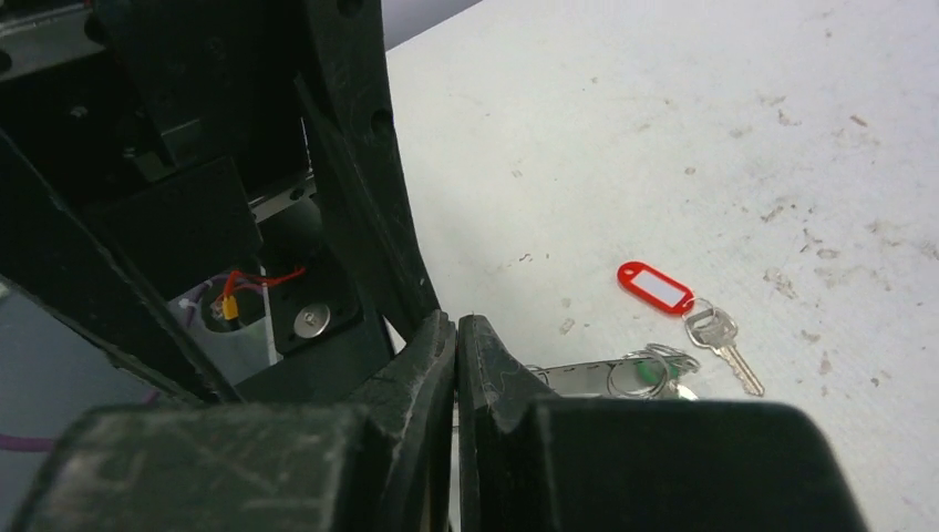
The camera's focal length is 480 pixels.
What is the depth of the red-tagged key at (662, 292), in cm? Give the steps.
Physical span ≈ 4.8 cm
Edge pixels: (620, 268), (690, 308)
Apparent span = √((690 - 620)² + (308 - 268)²) = 81 px
Depth = focal length × physical span / apparent span = 480 × 4.8 / 81 = 28.4 cm
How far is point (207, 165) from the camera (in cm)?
13.6
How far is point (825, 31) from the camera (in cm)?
37.0
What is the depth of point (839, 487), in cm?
3.1
